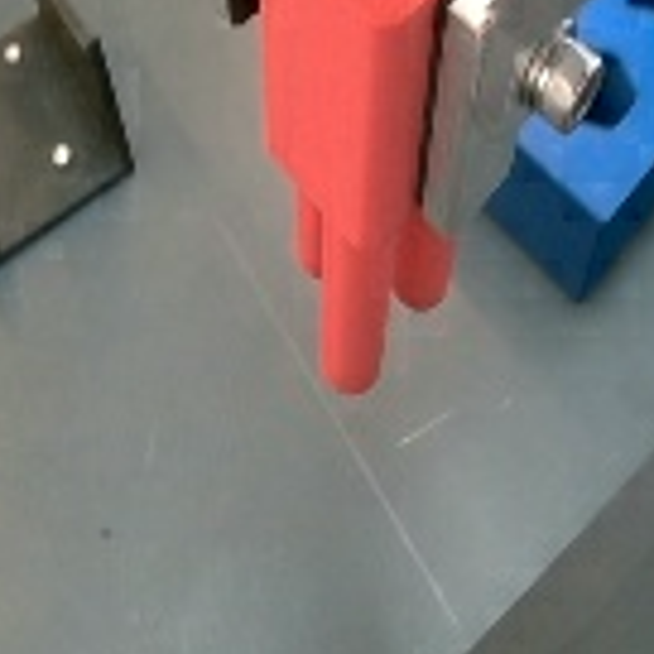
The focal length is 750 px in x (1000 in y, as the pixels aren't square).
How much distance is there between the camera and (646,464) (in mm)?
325

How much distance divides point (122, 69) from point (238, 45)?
7.0 cm

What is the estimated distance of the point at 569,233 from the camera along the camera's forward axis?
344mm

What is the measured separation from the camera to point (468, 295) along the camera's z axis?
37.0 cm

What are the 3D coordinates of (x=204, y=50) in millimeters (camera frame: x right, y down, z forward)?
(-74, -126, 444)

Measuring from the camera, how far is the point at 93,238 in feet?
1.287

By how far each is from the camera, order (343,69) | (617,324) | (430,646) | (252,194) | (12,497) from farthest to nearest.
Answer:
1. (252,194)
2. (617,324)
3. (12,497)
4. (430,646)
5. (343,69)

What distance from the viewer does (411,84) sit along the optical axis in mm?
112

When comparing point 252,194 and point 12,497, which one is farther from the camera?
point 252,194

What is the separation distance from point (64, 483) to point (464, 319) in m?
0.193

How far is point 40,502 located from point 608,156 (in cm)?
27.9

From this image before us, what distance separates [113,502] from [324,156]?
24.1cm

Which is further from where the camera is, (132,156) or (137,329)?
(132,156)

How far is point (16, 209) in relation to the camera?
39.3cm

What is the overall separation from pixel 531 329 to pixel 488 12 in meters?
0.273

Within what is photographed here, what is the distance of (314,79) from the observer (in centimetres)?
11.9

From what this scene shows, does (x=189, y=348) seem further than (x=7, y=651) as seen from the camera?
Yes

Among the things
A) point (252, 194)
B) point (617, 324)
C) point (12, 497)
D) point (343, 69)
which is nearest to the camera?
point (343, 69)

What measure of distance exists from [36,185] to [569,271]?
0.278m

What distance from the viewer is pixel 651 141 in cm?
33.9

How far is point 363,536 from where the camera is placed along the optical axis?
0.327m

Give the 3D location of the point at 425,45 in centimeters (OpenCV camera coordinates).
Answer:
(1.5, -3.1, 10.8)

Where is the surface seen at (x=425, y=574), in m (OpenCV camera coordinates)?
(0.041, 0.076, 0.319)
